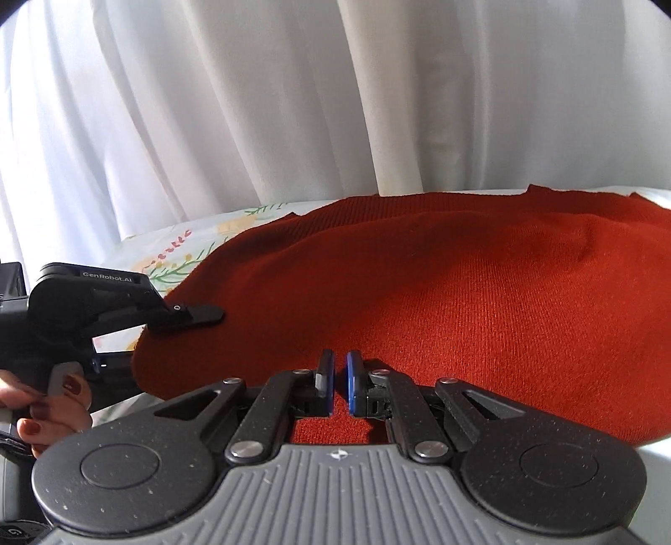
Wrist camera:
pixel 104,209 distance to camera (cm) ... 51.3
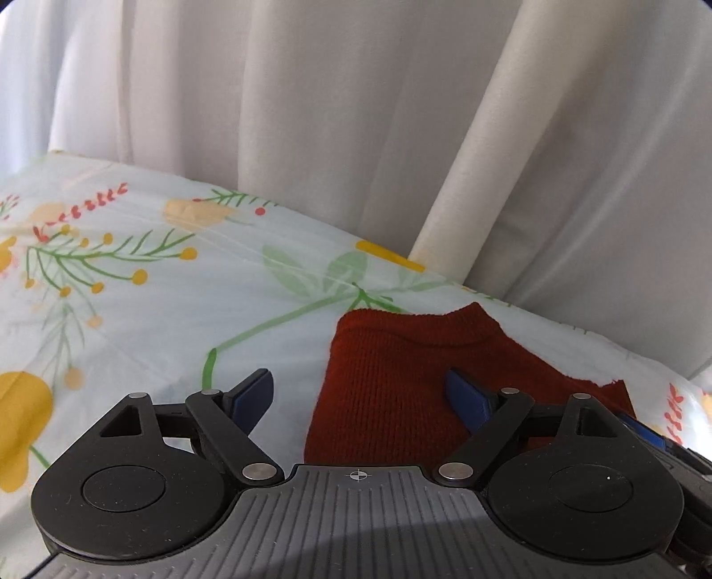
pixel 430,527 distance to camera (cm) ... 4.6
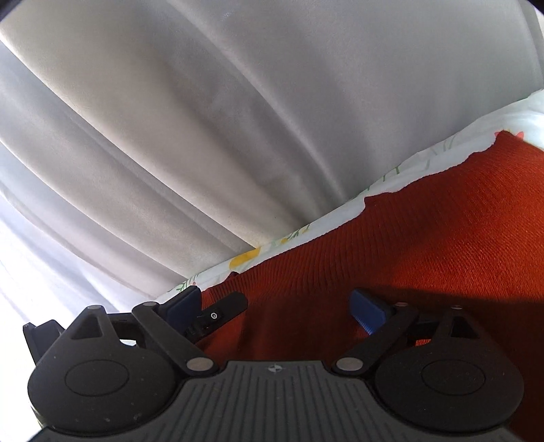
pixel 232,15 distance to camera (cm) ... 15.2
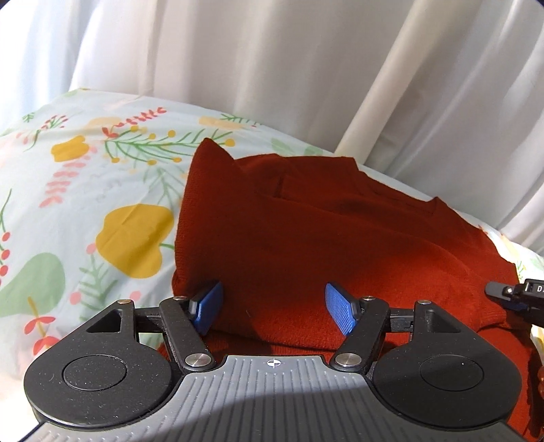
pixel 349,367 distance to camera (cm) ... 5.8
